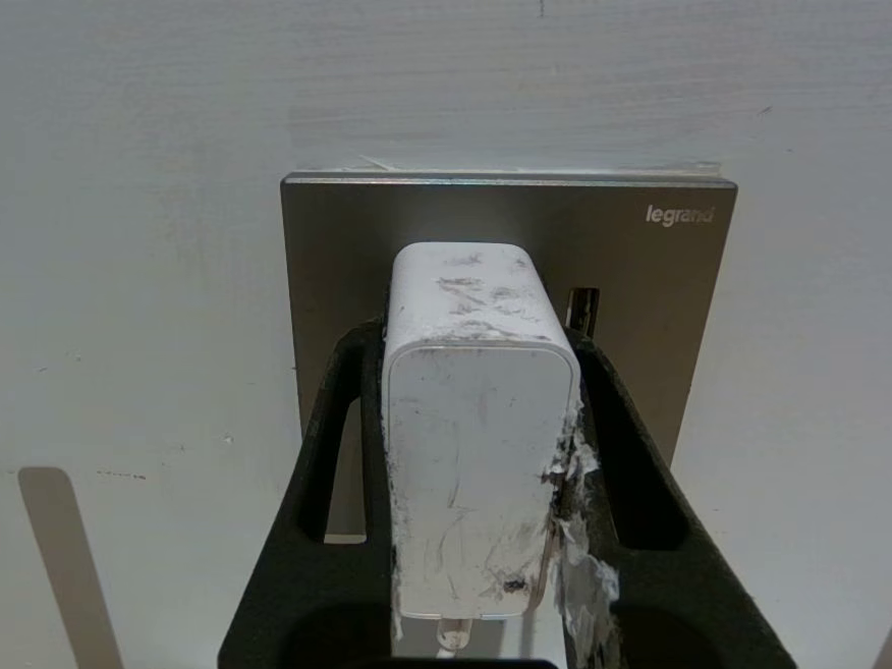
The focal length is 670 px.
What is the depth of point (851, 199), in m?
0.140
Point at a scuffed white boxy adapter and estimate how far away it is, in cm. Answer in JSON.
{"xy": [481, 365], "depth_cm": 9.8}
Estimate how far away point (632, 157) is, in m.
0.137
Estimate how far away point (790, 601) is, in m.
0.194
